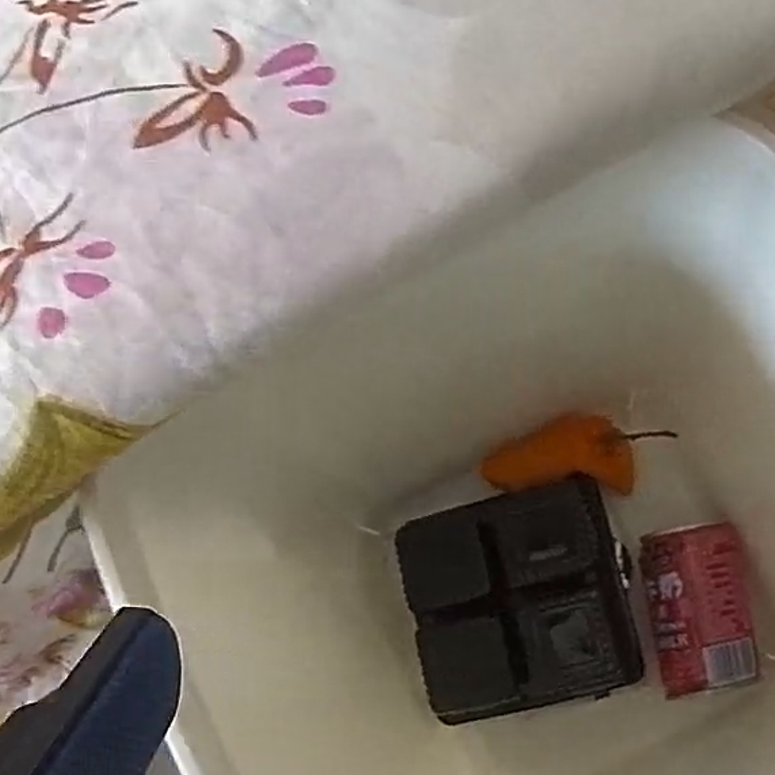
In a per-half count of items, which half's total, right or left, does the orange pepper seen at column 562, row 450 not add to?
left
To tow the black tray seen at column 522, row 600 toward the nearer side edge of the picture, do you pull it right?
yes
